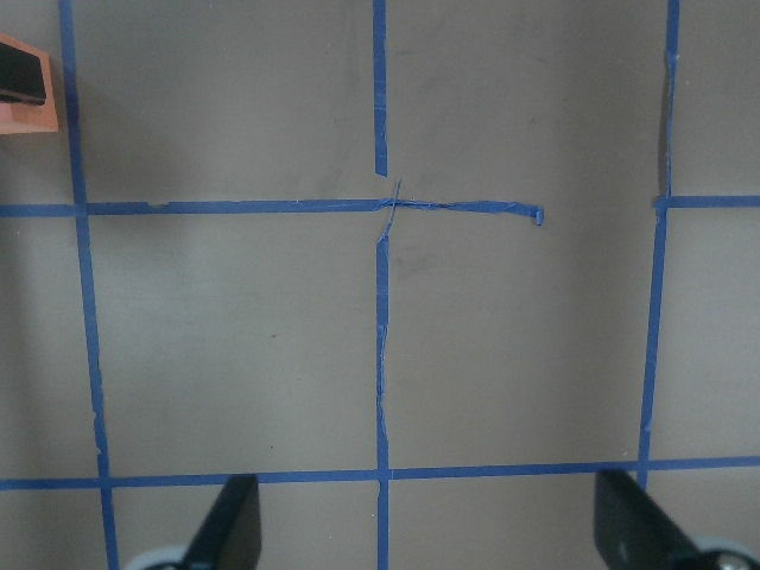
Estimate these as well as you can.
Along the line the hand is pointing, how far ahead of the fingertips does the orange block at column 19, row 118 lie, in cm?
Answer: 23.3 cm.
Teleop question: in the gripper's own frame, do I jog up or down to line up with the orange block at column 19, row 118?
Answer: Up.
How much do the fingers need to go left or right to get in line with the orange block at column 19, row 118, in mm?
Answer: Left: 265 mm.
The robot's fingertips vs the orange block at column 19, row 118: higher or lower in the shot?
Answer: Lower.
